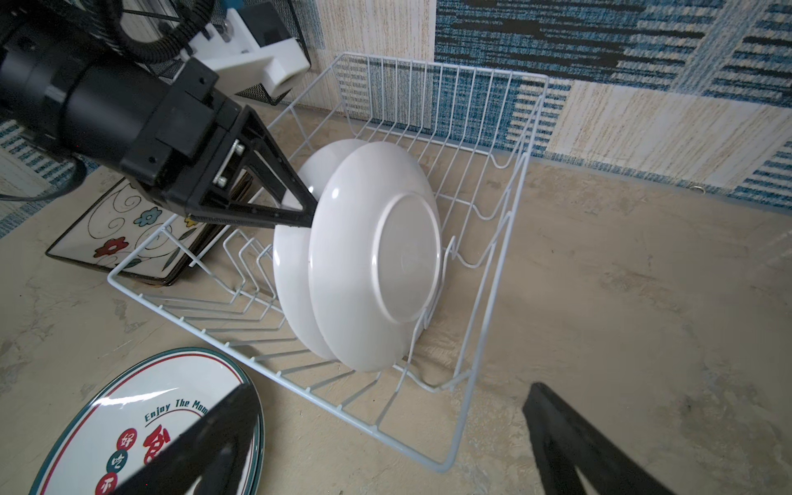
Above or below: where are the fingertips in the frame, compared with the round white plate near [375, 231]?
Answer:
below
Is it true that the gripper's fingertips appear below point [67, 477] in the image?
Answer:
no
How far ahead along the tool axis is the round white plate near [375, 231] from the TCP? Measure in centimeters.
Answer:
13.7
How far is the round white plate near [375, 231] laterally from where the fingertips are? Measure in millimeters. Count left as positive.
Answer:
10
